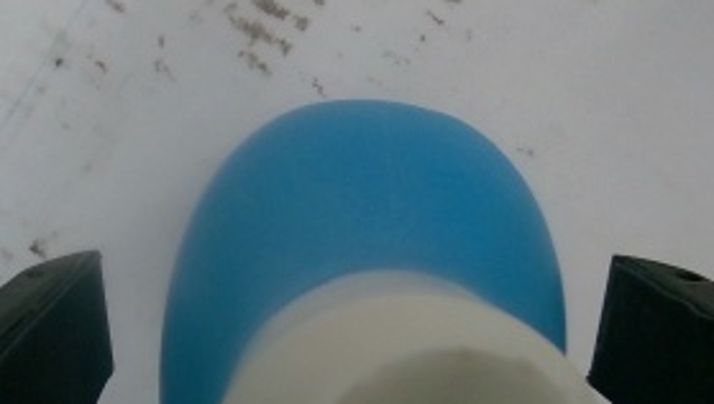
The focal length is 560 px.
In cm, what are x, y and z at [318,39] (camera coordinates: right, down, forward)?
(-1.6, -6.4, 22.5)

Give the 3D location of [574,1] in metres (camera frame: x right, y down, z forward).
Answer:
(0.085, -0.079, 0.236)

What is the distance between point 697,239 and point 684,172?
0.029 metres

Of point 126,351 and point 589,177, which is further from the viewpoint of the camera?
point 589,177

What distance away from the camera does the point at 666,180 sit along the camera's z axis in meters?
0.245

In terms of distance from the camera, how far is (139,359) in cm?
22.1

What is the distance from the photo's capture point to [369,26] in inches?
8.94

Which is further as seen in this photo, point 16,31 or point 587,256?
point 587,256

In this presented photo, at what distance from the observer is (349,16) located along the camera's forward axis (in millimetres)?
226

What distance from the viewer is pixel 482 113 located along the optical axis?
0.234m

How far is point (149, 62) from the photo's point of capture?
217 mm

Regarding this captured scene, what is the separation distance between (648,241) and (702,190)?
0.099ft

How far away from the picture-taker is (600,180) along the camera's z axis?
0.242m

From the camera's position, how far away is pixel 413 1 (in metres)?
0.229

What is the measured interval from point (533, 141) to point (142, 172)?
160mm

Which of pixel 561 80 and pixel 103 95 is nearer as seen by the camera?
pixel 103 95

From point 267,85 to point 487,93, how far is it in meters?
0.089

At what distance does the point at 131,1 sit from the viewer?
0.216 metres

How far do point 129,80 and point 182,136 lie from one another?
31 millimetres

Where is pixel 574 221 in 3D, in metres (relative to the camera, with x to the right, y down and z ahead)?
(0.089, 0.008, 0.241)

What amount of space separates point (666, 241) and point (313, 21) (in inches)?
6.79
